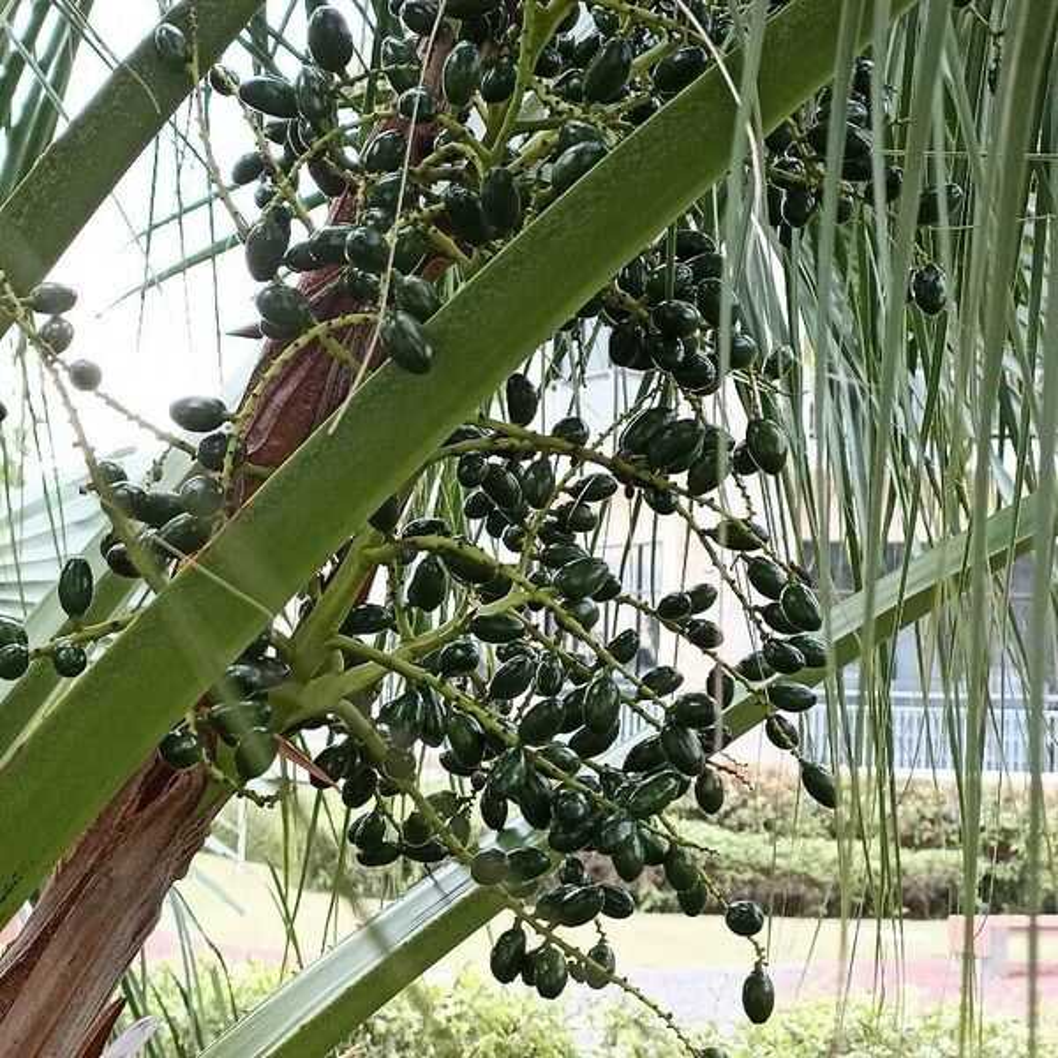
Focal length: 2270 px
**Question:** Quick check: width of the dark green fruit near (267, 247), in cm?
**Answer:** 1.3 cm

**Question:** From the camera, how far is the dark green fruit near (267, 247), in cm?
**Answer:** 72.7 cm

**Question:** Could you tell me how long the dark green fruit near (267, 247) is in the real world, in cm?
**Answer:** 2.1 cm

